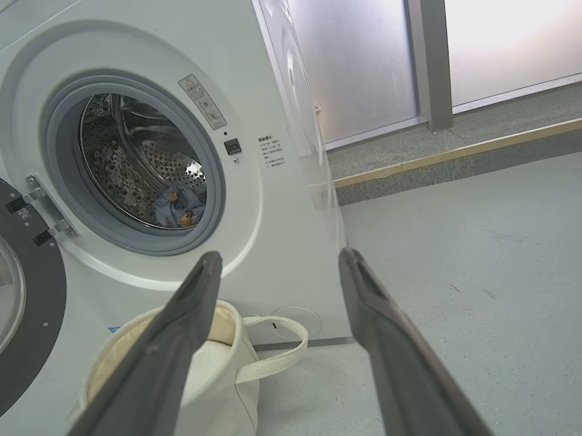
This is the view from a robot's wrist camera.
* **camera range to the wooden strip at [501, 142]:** 103.3 cm.
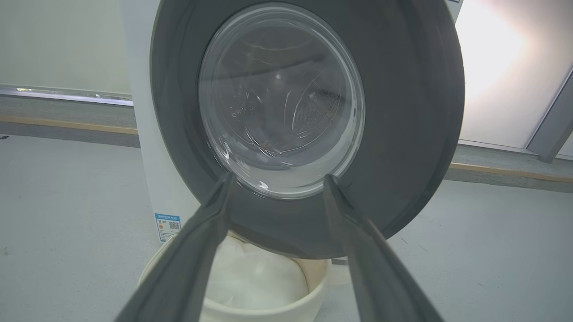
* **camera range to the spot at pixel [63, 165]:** 100.4 cm.
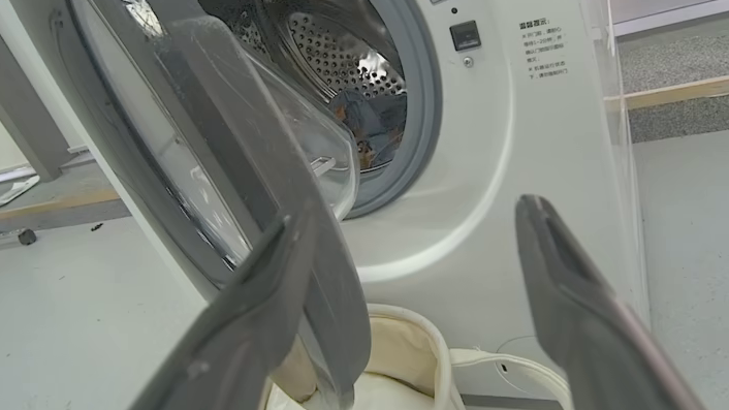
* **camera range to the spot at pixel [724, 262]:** 71.0 cm.
